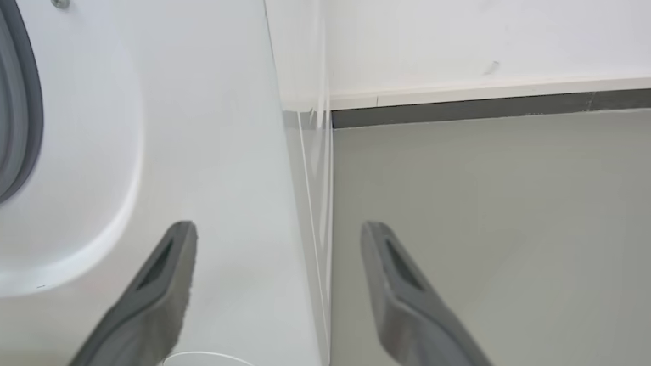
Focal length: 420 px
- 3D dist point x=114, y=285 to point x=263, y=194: 17.1 cm
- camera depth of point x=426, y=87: 86.6 cm
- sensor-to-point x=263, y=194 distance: 25.1 cm
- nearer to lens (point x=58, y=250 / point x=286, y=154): point x=286, y=154
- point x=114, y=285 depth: 32.1 cm
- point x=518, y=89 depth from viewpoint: 84.2 cm
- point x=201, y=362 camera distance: 40.5 cm
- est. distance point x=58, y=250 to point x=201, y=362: 18.0 cm
